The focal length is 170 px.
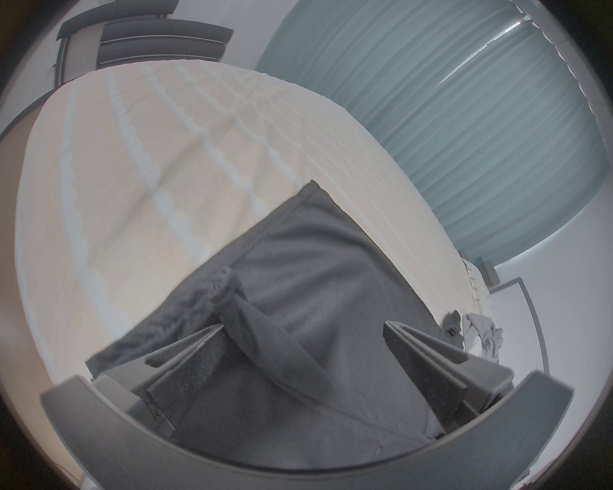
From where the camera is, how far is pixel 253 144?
7.77 inches

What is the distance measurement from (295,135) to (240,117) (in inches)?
4.32

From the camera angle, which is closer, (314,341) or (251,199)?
(314,341)

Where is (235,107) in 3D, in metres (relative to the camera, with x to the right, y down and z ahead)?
(-0.121, -0.240, 0.222)

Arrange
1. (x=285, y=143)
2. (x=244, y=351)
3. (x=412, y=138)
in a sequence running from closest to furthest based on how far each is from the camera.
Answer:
(x=244, y=351)
(x=285, y=143)
(x=412, y=138)

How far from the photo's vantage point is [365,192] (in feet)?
1.09

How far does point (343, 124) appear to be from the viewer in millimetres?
584

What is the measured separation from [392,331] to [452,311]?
53.4 cm

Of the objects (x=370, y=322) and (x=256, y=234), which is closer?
(x=256, y=234)

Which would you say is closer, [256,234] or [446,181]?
[256,234]

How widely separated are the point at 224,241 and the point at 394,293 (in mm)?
228

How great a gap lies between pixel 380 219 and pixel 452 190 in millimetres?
1393

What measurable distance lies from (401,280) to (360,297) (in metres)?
0.12

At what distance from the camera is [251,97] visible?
0.891 ft

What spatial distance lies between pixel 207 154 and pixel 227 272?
133 millimetres

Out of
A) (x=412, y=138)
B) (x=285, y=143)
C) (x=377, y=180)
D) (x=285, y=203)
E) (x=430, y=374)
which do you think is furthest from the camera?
(x=412, y=138)

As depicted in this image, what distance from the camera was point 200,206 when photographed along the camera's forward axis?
125mm

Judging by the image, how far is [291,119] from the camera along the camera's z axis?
31.5 cm

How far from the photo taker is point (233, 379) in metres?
0.08

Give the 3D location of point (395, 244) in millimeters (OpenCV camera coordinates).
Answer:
(177, -1, 304)

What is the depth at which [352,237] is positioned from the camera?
0.21m

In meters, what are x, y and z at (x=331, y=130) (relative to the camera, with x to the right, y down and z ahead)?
(0.078, -0.347, 0.436)

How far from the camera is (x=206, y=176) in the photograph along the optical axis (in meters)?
0.14
